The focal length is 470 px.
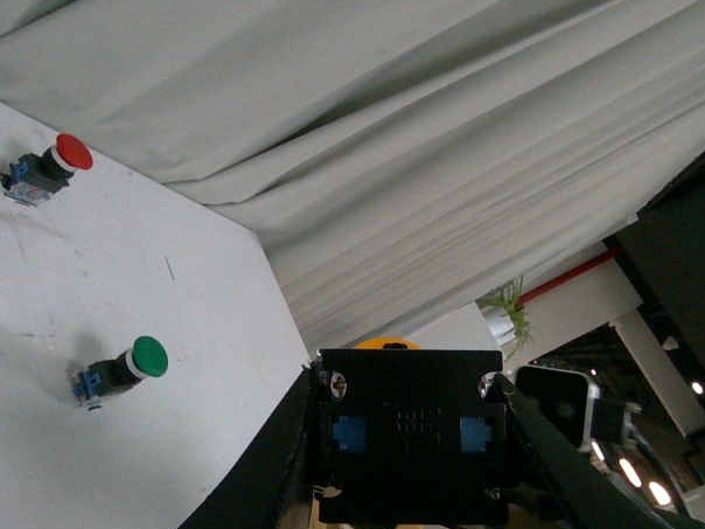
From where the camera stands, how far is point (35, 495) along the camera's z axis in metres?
0.325

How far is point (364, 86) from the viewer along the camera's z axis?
27.24 inches

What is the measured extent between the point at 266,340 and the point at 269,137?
1.124ft

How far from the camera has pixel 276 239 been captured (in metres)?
1.049

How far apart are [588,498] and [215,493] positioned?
0.053m

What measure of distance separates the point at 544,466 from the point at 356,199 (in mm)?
972

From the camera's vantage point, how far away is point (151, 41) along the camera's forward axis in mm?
471

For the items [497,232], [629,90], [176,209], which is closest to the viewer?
[176,209]

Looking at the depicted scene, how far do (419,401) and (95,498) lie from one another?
0.389 meters

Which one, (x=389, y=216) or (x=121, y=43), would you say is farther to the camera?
(x=389, y=216)

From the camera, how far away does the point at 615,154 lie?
143.9 cm

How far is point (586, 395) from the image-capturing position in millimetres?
230

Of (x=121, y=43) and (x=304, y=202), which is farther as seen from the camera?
(x=304, y=202)

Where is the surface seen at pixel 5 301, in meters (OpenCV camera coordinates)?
(-0.283, 0.030, 0.377)

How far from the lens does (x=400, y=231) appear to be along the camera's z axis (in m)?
1.215

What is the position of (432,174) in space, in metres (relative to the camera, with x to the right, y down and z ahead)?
(0.175, -0.197, 1.022)

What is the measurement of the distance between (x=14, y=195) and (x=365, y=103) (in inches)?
18.90

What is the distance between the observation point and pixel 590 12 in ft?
2.189

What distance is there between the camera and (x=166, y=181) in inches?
28.03

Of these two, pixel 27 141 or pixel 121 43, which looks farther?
pixel 27 141

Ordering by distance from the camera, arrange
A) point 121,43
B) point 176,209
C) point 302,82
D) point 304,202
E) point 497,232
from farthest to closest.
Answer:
point 497,232, point 304,202, point 176,209, point 302,82, point 121,43

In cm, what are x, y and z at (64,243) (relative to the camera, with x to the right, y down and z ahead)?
(-29.4, -2.1, 47.3)

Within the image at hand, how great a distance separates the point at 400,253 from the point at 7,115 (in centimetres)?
100.8
